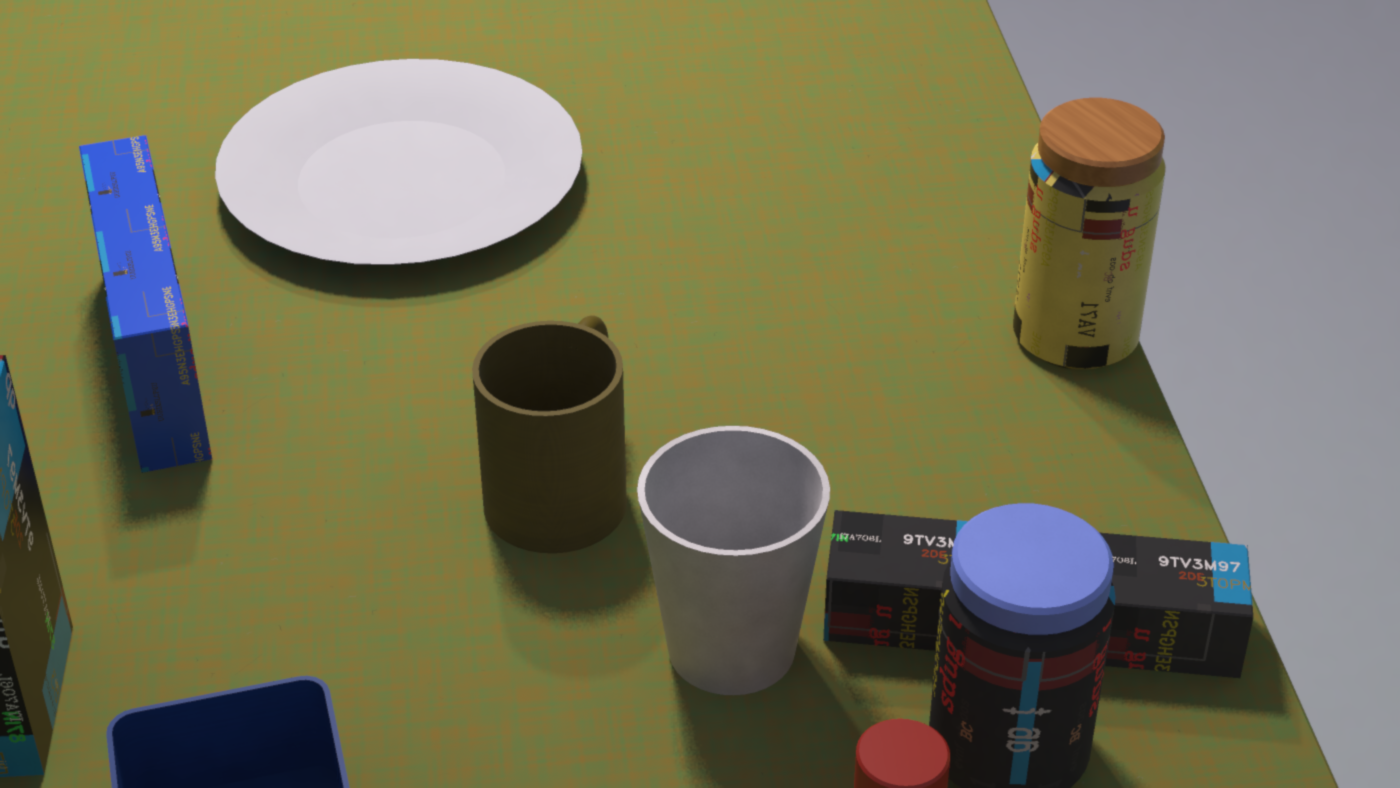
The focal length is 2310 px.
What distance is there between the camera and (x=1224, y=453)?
2.295 m

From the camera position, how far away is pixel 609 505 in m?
1.098

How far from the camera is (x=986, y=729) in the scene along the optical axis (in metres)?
0.950

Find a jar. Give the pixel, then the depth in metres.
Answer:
[1089,232], 1.143 metres

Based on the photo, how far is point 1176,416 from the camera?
7.671ft

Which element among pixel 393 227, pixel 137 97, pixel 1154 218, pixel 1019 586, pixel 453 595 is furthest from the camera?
pixel 137 97

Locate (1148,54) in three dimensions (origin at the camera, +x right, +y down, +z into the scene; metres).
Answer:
(0.558, -0.422, 2.871)

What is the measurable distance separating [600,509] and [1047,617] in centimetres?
26.4

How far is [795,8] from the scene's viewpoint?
148.9 cm

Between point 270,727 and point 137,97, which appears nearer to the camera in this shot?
point 270,727

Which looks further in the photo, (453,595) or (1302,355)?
(1302,355)

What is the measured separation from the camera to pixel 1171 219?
8.533ft

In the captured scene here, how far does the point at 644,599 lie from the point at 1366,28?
211.2 cm

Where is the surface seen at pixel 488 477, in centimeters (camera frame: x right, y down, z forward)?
(-10.0, 3.9, 109.0)

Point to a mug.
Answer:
(551,454)

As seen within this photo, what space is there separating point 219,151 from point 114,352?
0.165 m

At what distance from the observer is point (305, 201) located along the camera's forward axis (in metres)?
1.316

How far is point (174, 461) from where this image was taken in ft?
3.756

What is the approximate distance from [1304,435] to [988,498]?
1.274m
